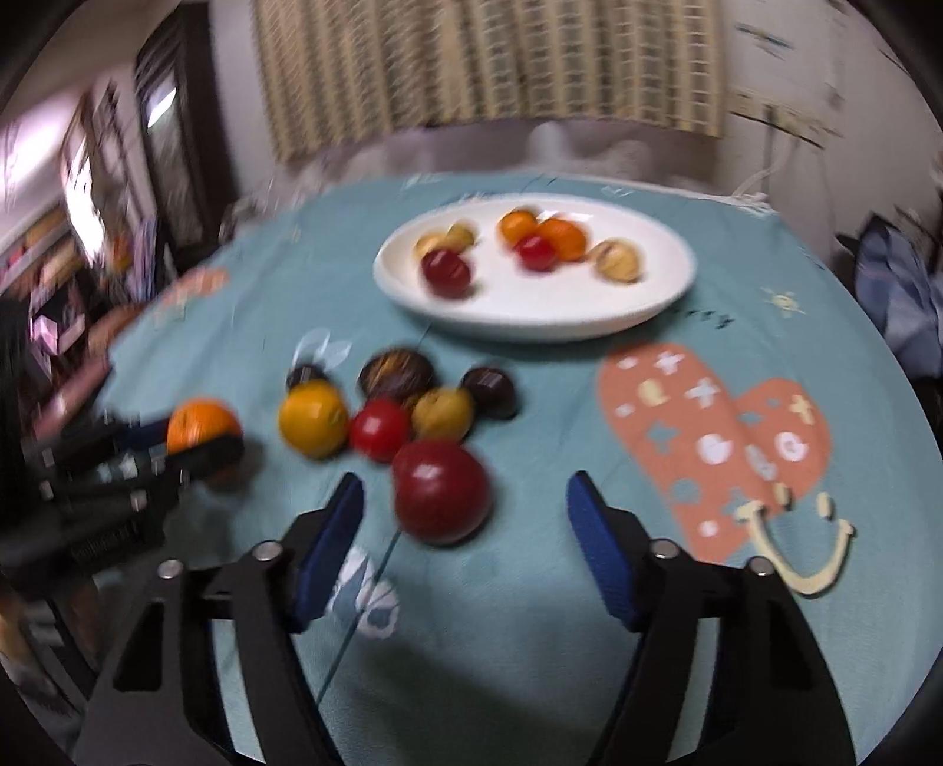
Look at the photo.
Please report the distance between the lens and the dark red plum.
12.3 cm
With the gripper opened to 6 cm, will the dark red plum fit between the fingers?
yes
